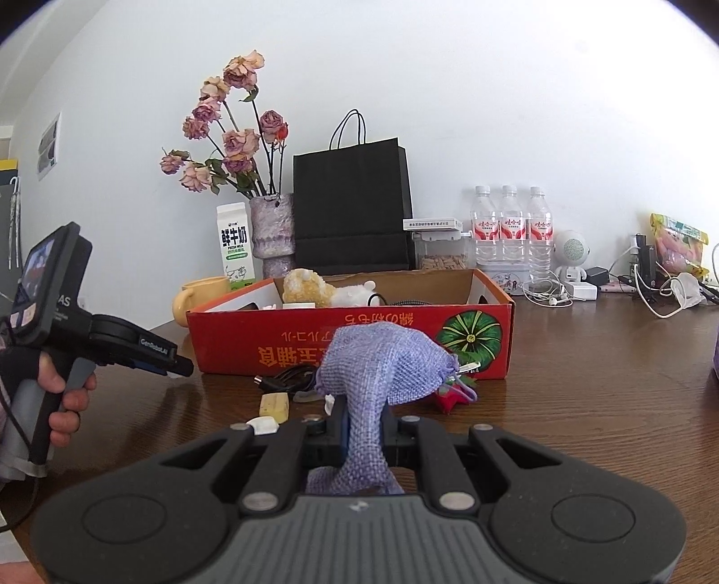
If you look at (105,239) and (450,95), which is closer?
(450,95)

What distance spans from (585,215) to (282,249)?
2.344 feet

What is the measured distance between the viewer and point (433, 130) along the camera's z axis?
26.19 inches

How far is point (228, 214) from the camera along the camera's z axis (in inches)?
27.76

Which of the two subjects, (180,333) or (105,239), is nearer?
(180,333)

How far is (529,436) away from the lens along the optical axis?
0.653ft

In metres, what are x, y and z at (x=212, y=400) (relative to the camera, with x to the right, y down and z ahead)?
(-0.138, 0.071, 0.285)

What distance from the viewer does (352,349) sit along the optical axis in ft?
0.44

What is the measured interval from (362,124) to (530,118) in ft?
1.31

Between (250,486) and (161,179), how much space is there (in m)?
1.20

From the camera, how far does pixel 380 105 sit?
67.8cm

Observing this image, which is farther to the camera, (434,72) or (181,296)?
(434,72)

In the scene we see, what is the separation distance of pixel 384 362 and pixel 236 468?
0.224 ft

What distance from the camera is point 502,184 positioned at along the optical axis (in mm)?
659

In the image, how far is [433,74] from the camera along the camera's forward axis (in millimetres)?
618

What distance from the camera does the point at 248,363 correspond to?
0.33m

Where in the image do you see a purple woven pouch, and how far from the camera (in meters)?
[382,364], 0.122 meters

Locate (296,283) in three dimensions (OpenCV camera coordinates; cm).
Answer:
(-8.3, -5.3, 42.6)
